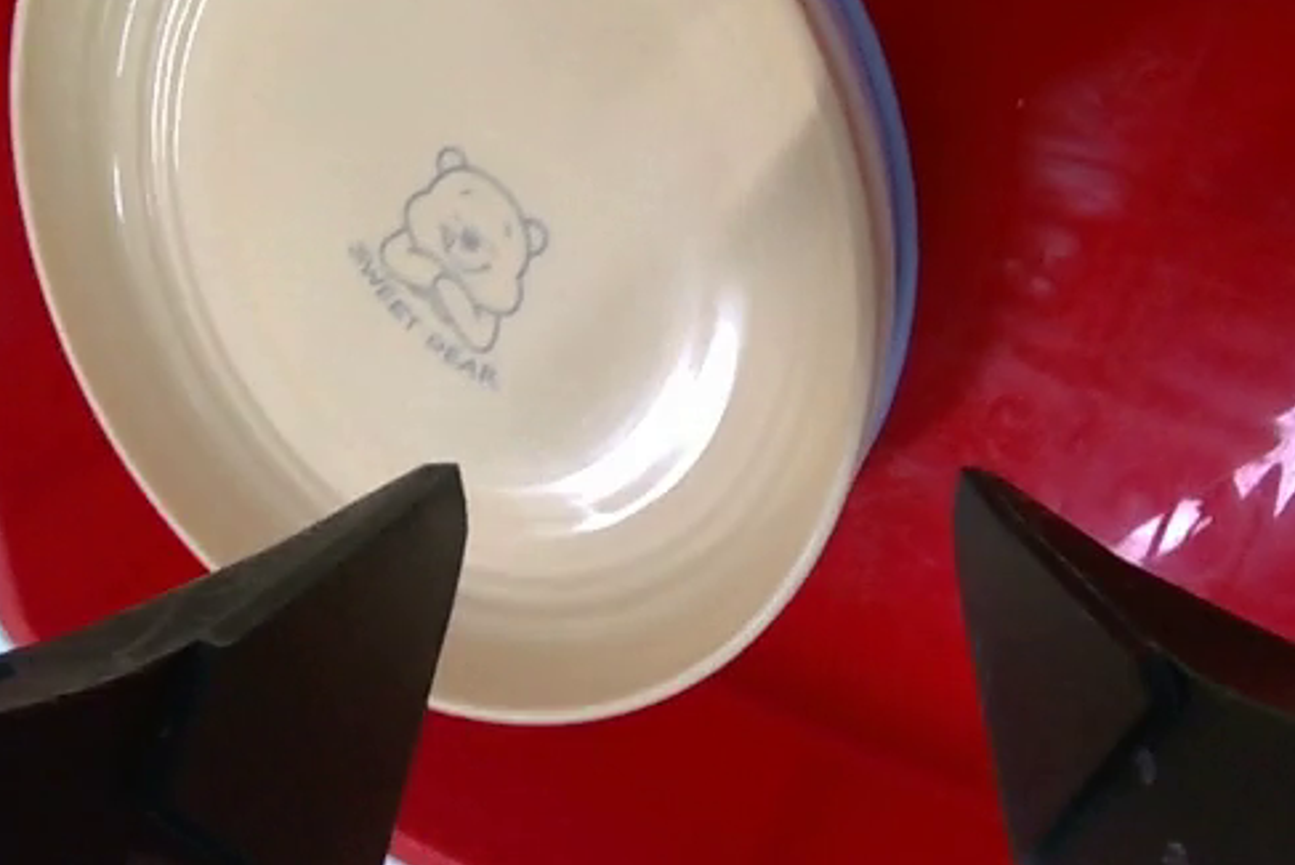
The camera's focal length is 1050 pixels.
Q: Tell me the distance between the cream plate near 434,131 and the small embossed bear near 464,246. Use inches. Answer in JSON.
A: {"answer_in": 1.0}
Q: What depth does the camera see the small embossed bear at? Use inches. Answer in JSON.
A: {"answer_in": 8.8}
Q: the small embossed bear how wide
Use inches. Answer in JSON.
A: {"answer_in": 1.3}
